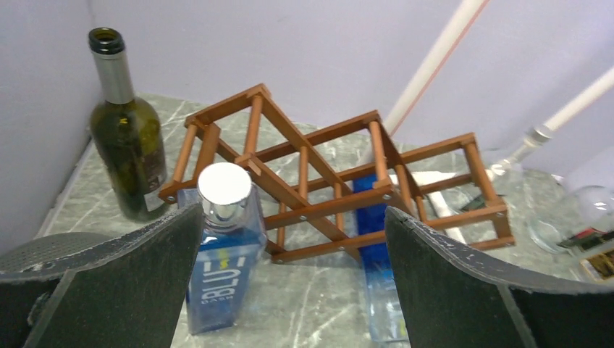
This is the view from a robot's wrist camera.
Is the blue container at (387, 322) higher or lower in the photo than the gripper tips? lower
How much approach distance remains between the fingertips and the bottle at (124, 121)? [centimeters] 17.7cm
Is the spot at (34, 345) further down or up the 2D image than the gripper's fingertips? down
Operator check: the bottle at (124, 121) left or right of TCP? left
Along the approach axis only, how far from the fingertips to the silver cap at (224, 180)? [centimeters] 4.3cm
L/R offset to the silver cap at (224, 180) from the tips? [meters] left 0.046m
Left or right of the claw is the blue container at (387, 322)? right
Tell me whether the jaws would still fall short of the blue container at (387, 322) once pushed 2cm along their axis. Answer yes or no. yes
